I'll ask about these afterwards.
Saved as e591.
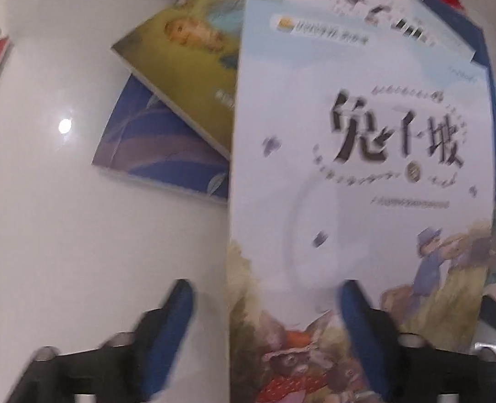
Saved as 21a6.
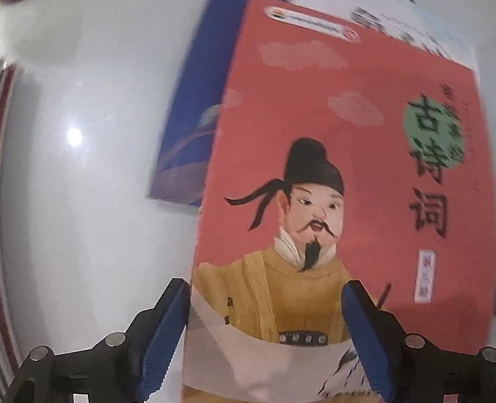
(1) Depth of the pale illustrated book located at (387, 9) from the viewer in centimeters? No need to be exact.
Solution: 18 centimeters
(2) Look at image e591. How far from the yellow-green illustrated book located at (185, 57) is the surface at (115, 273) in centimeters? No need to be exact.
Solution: 11 centimeters
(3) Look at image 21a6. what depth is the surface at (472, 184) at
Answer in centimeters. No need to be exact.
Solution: 13 centimeters
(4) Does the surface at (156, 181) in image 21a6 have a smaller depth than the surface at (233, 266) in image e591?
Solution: Nope
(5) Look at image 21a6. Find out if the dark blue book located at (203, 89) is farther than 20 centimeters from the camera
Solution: Nope
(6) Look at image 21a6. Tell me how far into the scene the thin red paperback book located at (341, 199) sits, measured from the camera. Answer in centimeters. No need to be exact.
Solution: 12 centimeters
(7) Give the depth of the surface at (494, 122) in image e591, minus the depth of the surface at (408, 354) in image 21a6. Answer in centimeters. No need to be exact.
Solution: 9 centimeters
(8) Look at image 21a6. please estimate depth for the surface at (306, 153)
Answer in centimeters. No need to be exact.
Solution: 13 centimeters
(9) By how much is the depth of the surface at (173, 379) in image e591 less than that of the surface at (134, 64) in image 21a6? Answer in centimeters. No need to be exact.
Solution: 3 centimeters
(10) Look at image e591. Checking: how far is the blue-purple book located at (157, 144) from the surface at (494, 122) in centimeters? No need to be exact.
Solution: 24 centimeters
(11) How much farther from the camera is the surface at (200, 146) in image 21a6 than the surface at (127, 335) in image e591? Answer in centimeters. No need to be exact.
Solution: 6 centimeters
